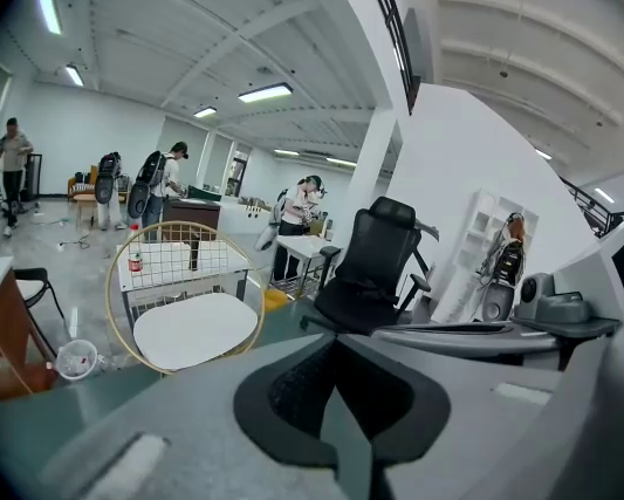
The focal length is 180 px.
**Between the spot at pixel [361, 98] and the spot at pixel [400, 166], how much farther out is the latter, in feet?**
~1.5 ft.

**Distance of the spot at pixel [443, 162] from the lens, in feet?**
~6.8 ft.

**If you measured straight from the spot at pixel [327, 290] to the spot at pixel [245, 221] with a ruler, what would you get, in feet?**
~10.9 ft.

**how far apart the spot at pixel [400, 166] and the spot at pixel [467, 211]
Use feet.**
~4.0 ft.

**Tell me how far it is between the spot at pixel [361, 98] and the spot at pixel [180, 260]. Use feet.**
~9.2 ft.

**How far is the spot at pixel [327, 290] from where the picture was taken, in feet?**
~3.5 ft.

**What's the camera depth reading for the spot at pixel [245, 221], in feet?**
~12.7 ft.

